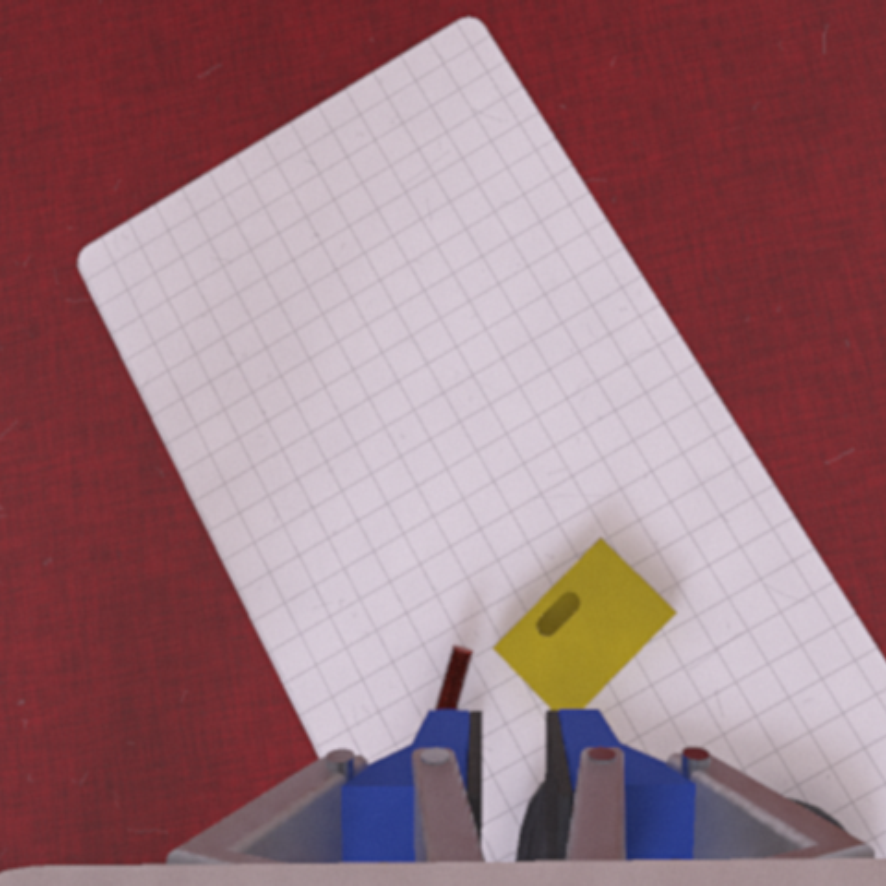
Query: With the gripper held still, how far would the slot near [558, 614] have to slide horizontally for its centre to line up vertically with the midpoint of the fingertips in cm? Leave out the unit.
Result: 1.3
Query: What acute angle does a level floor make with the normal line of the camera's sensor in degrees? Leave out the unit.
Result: 76
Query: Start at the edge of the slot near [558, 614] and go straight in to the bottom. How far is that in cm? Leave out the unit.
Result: 0.7
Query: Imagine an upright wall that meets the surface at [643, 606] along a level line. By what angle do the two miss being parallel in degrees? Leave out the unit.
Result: 90
